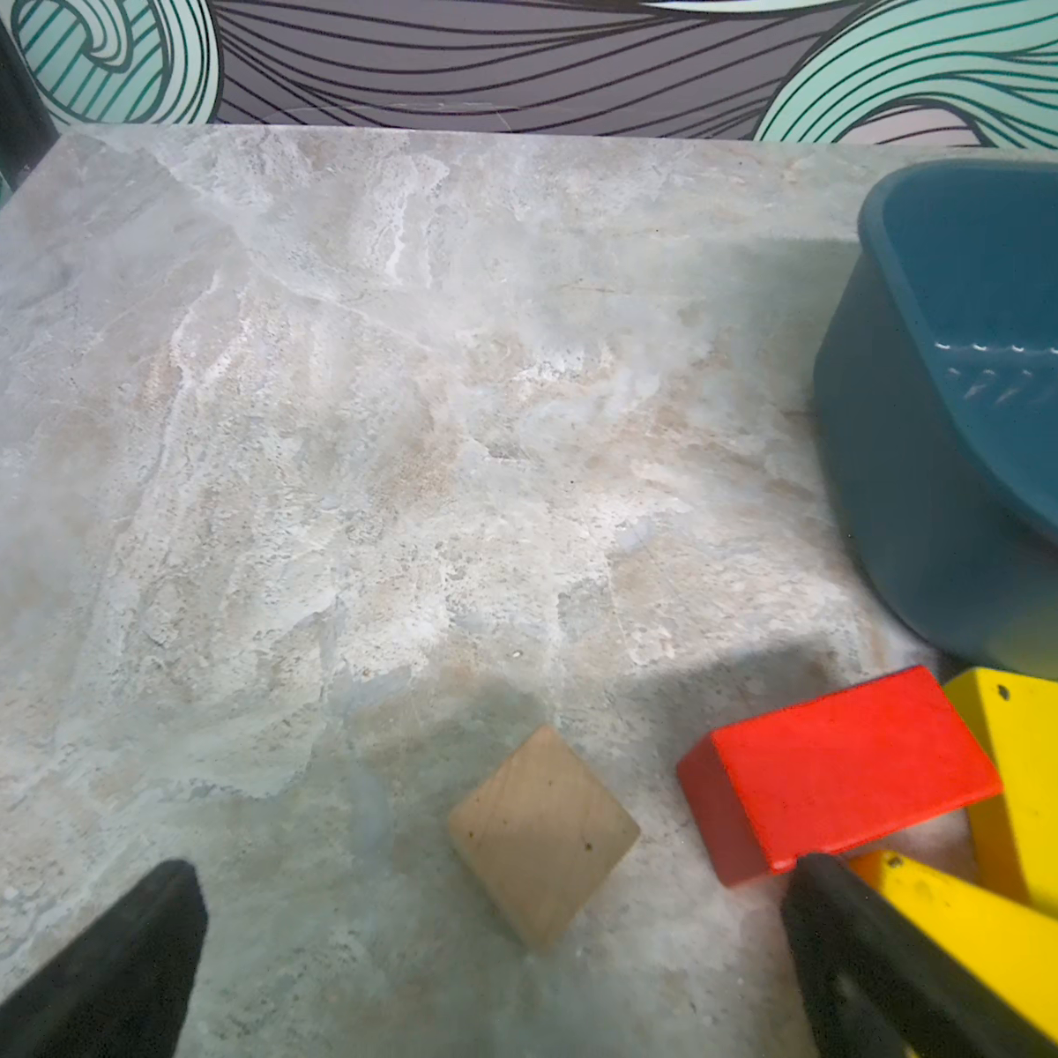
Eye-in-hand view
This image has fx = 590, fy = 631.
The yellow bar vs the marble table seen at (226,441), which is nearer the lens?
Answer:
The yellow bar sits closer.
Find the distance between the red block and the camera.
Answer:
12.5 centimetres.
Work out how far the plain wooden cube is from the camera's viewpoint.
Answer:
11.7 centimetres.
